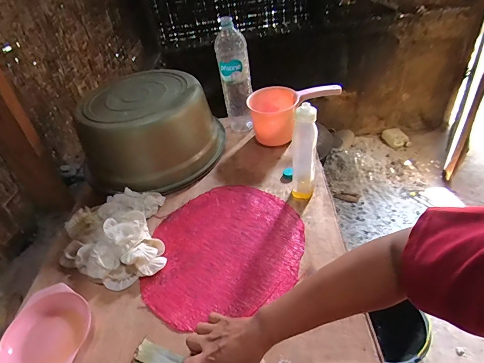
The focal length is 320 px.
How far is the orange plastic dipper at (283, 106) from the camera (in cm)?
90.3
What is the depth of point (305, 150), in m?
0.648
